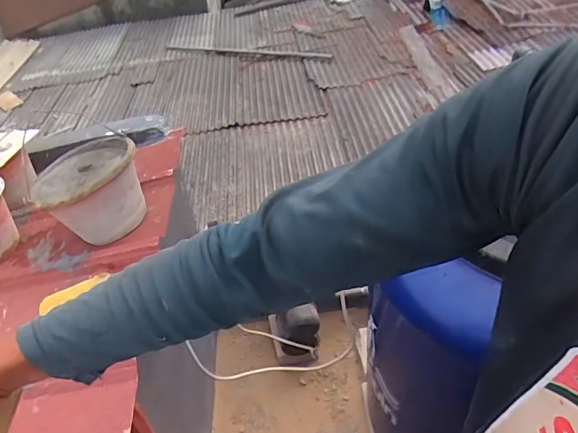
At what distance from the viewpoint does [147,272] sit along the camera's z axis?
0.350 meters

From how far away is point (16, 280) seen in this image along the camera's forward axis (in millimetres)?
854

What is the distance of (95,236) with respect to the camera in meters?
0.895

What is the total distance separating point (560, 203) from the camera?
0.818 ft

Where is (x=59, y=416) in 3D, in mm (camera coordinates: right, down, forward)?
(-333, 290, 590)

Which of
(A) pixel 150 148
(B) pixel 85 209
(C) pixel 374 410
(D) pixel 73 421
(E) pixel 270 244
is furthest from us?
(C) pixel 374 410

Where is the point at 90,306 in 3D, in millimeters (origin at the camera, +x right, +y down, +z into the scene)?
(-160, 73, 331)

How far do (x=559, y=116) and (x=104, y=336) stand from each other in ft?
1.099

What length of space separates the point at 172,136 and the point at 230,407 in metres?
0.930

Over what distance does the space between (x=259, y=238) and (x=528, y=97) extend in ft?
0.654

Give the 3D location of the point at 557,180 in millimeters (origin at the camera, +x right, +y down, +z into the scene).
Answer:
(142, -19, 250)

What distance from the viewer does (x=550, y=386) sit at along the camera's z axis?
273 mm

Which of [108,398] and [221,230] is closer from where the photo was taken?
[221,230]

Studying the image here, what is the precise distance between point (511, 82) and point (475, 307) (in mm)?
587

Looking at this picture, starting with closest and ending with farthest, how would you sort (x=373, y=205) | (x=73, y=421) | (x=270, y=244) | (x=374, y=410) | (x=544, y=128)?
(x=544, y=128) → (x=373, y=205) → (x=270, y=244) → (x=73, y=421) → (x=374, y=410)

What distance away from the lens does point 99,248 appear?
87.8cm

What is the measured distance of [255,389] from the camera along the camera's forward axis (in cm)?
149.9

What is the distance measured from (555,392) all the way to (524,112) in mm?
162

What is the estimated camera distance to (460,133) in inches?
11.04

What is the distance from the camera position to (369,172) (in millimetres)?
315

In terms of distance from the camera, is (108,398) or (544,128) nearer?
(544,128)

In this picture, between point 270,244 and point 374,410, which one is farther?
point 374,410

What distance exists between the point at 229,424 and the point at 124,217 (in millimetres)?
916
